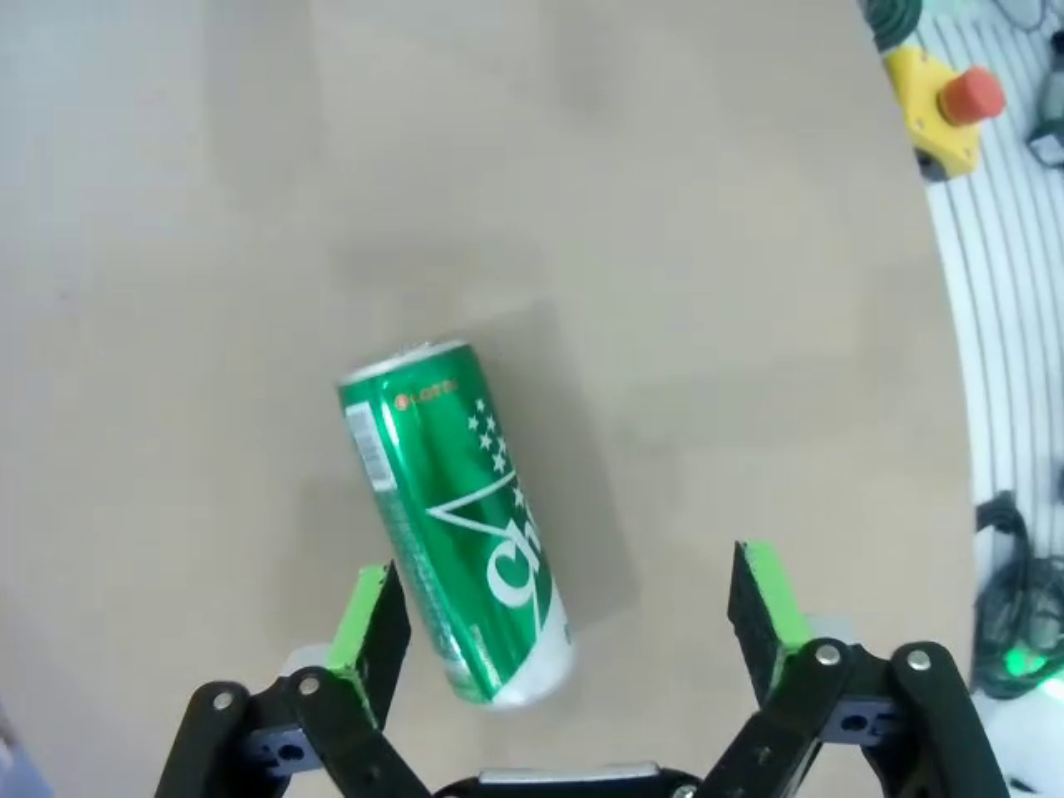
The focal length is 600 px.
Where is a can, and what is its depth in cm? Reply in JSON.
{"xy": [419, 408], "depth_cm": 18.4}
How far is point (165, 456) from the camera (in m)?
0.227
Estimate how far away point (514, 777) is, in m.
0.076
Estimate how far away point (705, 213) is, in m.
0.235
